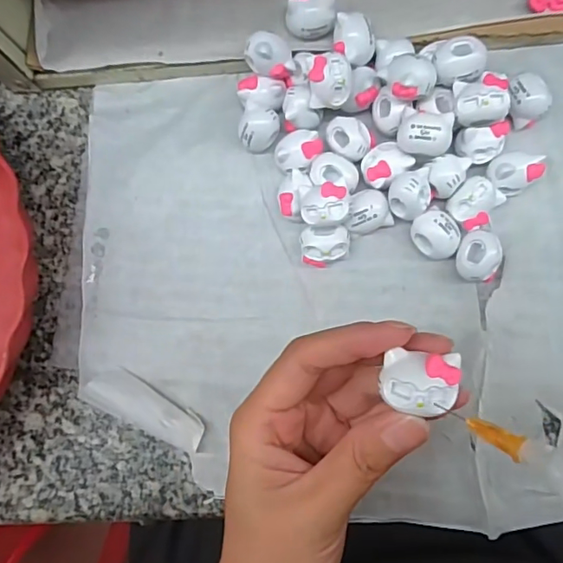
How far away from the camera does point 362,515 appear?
0.252 m

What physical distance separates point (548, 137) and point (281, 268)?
15.5cm

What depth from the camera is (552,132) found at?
26.3 centimetres

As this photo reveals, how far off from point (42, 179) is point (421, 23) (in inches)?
9.01

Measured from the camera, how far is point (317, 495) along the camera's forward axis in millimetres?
173

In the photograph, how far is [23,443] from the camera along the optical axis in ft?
0.911

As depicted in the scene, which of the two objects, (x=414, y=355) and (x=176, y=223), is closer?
(x=414, y=355)

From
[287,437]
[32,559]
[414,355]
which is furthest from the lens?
[32,559]

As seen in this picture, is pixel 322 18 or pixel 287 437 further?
pixel 322 18

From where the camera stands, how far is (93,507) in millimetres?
269

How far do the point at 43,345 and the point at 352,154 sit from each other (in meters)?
0.199

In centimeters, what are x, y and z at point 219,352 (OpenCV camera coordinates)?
(-3.3, 3.7, 26.9)

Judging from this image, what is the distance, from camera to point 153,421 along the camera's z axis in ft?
0.845

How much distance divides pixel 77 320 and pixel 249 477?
14.8 cm

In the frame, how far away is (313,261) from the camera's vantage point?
0.850 feet

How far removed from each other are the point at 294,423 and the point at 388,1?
0.742 feet

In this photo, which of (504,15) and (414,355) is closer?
(414,355)

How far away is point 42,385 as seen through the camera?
0.920 ft

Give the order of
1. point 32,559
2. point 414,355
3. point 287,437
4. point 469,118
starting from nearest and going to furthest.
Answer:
point 414,355 → point 287,437 → point 469,118 → point 32,559

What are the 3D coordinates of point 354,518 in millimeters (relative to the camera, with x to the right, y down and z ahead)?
(36, 118, 252)

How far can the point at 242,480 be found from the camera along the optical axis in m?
0.186

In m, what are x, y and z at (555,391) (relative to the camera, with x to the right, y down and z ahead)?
(0.134, 0.053, 0.247)

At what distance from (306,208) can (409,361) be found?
0.351 ft
